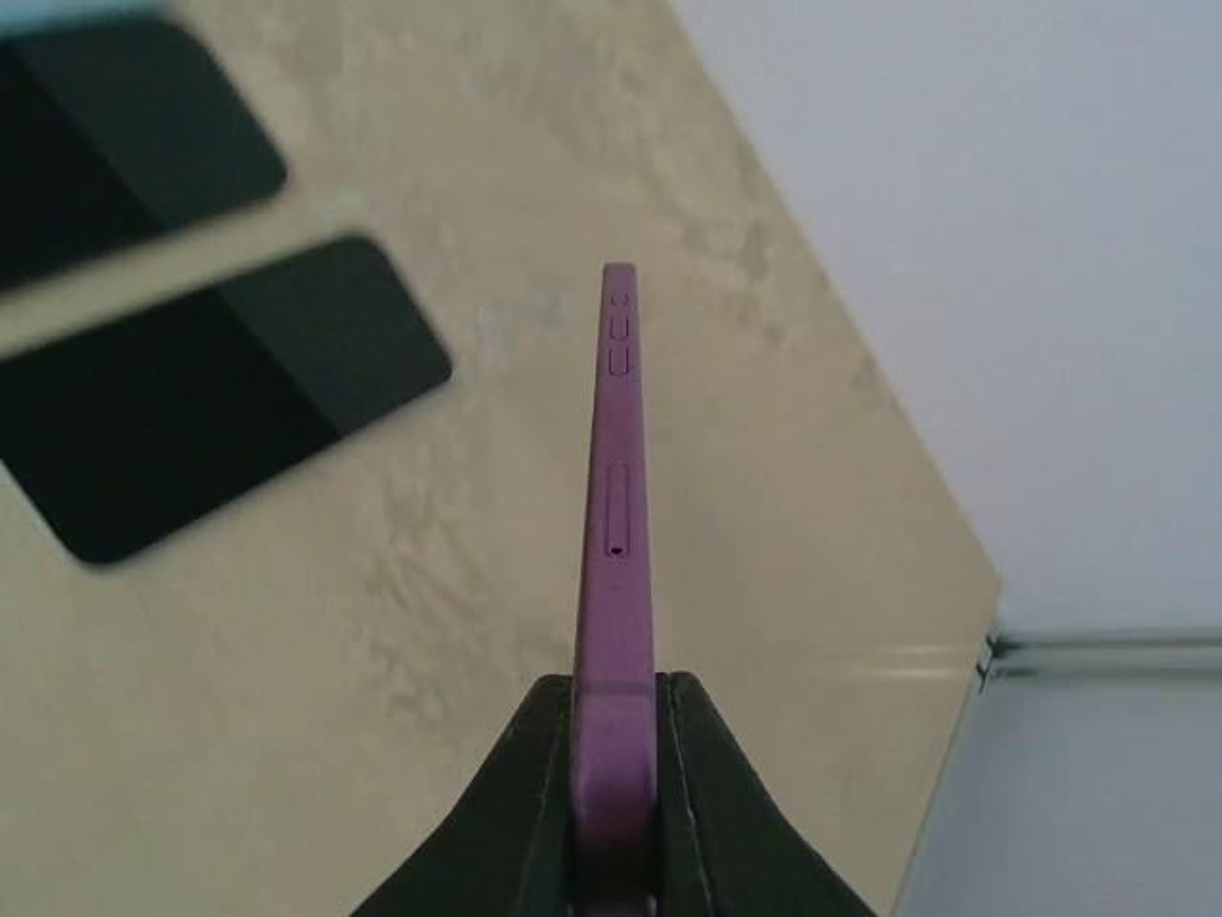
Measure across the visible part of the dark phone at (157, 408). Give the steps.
Actual span ≈ 14.1 cm
Edge pixels: (21, 484), (395, 277)
Span in pixels = √((395 - 21)² + (484 - 277)²) = 427 px
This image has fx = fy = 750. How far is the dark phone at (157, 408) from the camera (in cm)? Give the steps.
Distance from the camera = focal length × actual span / span in pixels = 750 × 14.1 / 427 = 24.8 cm
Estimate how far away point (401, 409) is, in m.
0.284
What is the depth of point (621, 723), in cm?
7.7
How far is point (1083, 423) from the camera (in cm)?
47.4
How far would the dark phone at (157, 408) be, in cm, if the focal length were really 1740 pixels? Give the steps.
Distance from the camera = focal length × actual span / span in pixels = 1740 × 14.1 / 427 = 57.5 cm
